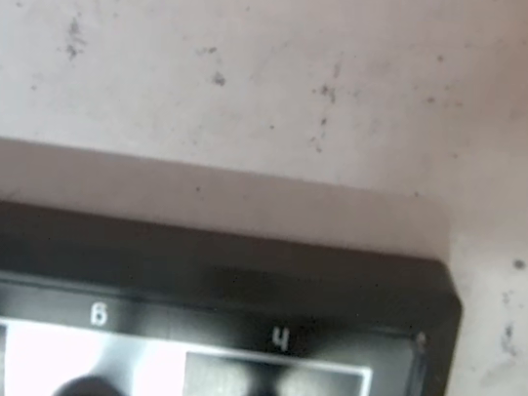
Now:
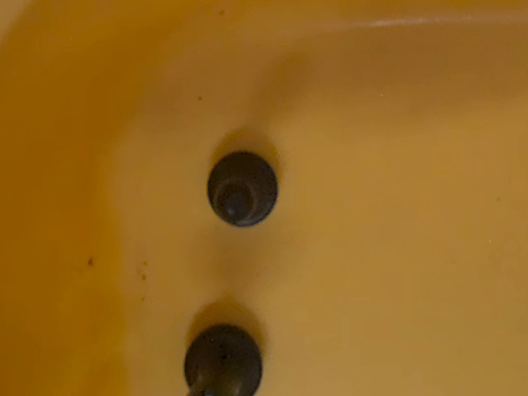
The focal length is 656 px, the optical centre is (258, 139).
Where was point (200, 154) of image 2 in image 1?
out of view
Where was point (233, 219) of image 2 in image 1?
out of view
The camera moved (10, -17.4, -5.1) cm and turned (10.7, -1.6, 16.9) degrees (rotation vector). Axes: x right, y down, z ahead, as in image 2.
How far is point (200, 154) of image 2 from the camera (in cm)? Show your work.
In image 1: out of view, so can't triangulate
Depth ≈ 14.9 cm
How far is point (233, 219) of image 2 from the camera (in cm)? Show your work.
In image 1: out of view, so can't triangulate
Depth ≈ 14.3 cm
